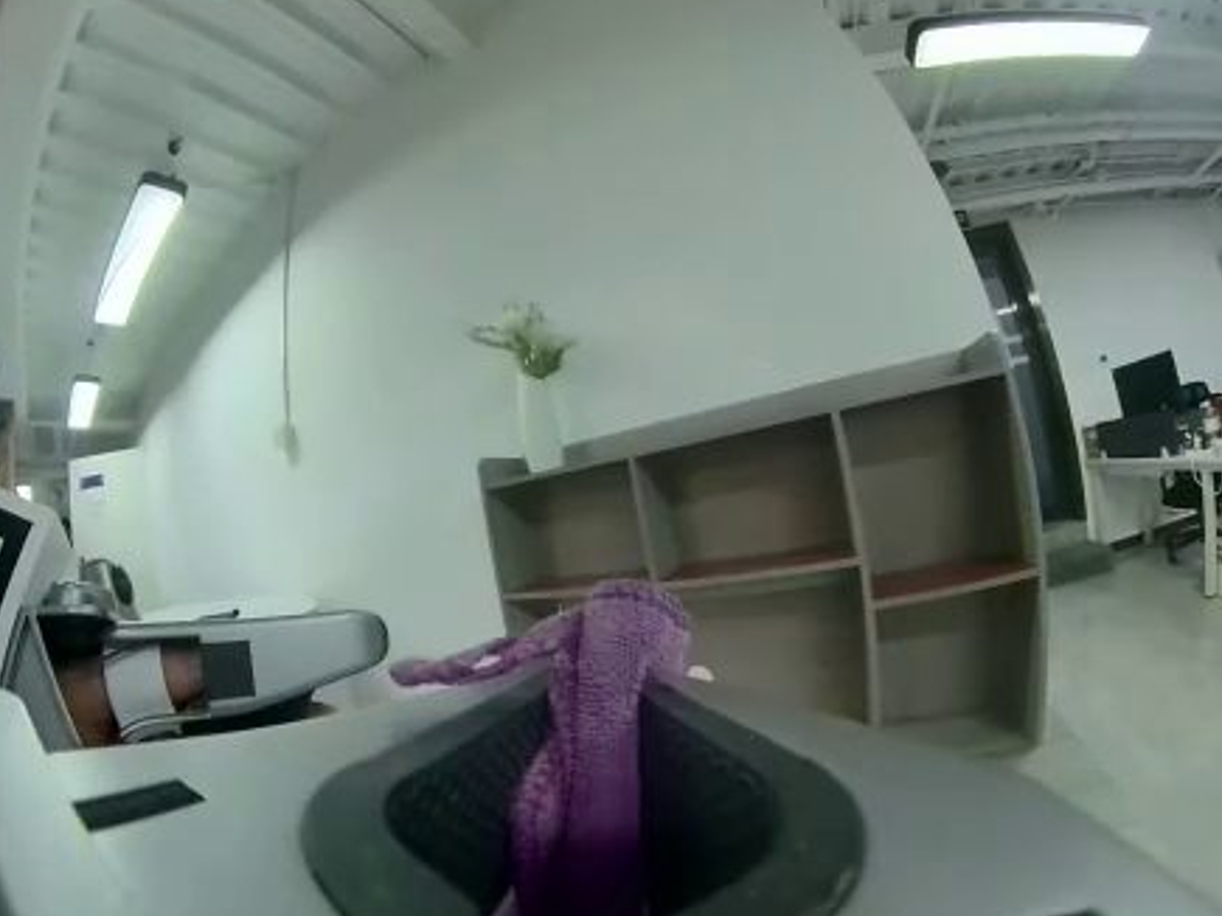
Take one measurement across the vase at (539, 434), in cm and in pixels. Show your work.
Physical span: about 16.5 cm
Edge pixels: (533, 382), (544, 471)
Span in pixels = sqrt((544 - 533)^2 + (471 - 382)^2) = 90 px
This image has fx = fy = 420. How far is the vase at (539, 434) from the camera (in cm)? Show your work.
Distance from the camera = focal length * physical span / span in pixels = 420 * 16.5 / 90 = 77.0 cm
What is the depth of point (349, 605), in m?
1.17
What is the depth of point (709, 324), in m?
0.74
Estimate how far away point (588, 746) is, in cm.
9.4
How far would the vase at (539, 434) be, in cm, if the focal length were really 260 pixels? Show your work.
Distance from the camera = focal length * physical span / span in pixels = 260 * 16.5 / 90 = 47.7 cm
